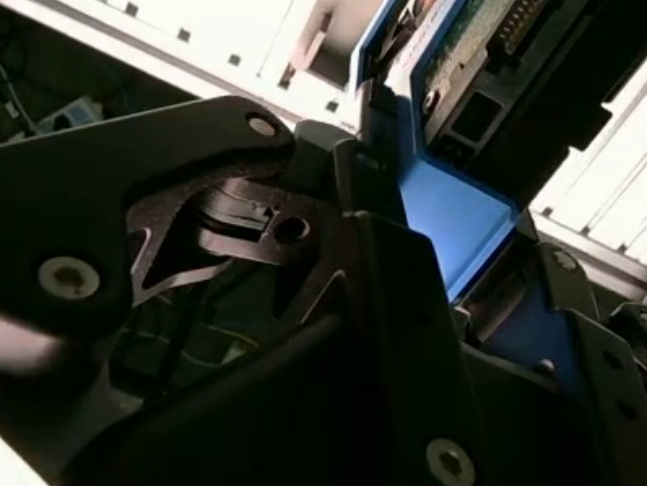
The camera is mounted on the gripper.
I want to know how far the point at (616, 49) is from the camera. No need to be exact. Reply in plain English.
Along the camera's viewing axis, the point at (616, 49) is 11 cm out.
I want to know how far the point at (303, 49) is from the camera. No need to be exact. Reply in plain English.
Along the camera's viewing axis, the point at (303, 49) is 46 cm out.
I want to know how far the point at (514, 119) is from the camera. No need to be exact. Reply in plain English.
Along the camera's viewing axis, the point at (514, 119) is 12 cm out.
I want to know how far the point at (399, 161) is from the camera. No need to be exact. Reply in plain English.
Along the camera's viewing axis, the point at (399, 161) is 13 cm out.
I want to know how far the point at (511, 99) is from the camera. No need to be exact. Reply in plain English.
Along the camera's viewing axis, the point at (511, 99) is 12 cm out.
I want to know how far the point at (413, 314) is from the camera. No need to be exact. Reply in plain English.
Along the camera's viewing axis, the point at (413, 314) is 8 cm out.
